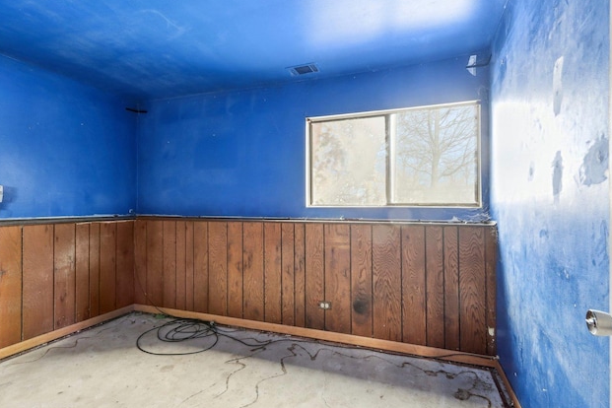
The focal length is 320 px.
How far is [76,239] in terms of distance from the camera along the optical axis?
2.98 metres

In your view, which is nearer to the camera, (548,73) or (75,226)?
(548,73)

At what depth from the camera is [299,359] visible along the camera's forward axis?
2.45 m

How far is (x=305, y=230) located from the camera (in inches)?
113

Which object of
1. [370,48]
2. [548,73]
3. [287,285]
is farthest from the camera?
[287,285]

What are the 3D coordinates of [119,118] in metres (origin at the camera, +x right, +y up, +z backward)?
(-2.07, 0.95, -3.57)

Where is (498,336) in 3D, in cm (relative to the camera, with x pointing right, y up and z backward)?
(137, -94, -227)

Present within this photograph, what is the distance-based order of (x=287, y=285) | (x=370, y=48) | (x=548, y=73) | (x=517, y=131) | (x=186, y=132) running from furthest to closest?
1. (x=186, y=132)
2. (x=287, y=285)
3. (x=370, y=48)
4. (x=517, y=131)
5. (x=548, y=73)

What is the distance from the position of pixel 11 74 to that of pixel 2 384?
235 centimetres

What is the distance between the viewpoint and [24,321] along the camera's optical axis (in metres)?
2.59

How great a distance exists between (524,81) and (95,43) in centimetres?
286

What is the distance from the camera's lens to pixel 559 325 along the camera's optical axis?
47.6 inches

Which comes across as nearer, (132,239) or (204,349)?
(204,349)

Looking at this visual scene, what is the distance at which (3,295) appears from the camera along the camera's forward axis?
2.47m

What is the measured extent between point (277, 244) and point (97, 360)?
163cm

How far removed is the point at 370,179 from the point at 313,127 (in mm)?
756

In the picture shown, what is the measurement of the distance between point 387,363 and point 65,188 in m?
3.25

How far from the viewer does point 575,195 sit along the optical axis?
3.51ft

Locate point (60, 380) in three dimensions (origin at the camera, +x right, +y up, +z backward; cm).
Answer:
(-163, -118, -214)

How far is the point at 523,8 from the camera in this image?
1587 millimetres

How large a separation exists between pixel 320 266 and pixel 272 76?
1809 millimetres

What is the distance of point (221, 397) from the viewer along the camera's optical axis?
1.96m
